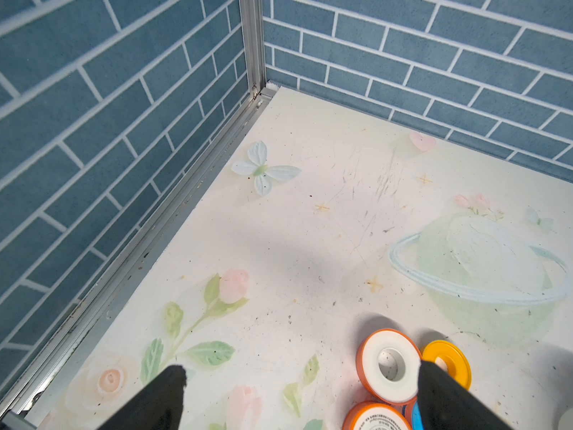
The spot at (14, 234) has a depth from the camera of twenty-six centimetres.
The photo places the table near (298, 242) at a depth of thirty-six centimetres.
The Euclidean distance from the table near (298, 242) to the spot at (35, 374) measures thirty-four centimetres.
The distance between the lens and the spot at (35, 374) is twenty-eight centimetres.
